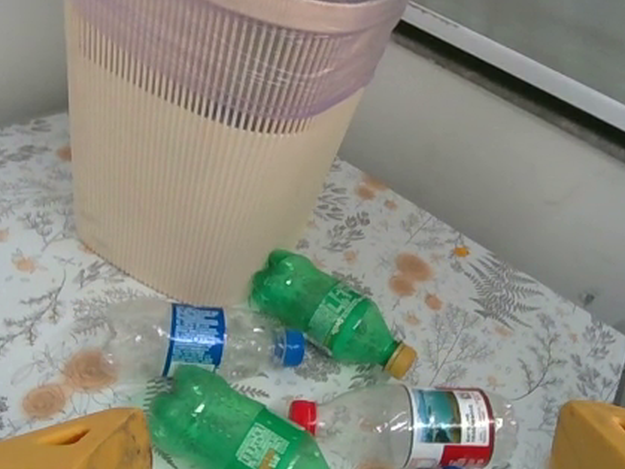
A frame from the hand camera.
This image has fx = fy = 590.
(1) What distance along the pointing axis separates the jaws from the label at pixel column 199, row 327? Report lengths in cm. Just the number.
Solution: 29.9
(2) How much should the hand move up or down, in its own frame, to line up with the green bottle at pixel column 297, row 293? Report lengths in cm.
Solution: 21.7 down
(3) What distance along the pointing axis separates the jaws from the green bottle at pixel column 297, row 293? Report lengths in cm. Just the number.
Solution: 37.7
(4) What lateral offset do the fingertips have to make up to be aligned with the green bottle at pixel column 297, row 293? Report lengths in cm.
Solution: 4.4 left
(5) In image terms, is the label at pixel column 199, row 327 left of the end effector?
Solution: Yes
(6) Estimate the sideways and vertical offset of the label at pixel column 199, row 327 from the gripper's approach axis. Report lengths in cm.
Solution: 11.3 left / 19.9 down
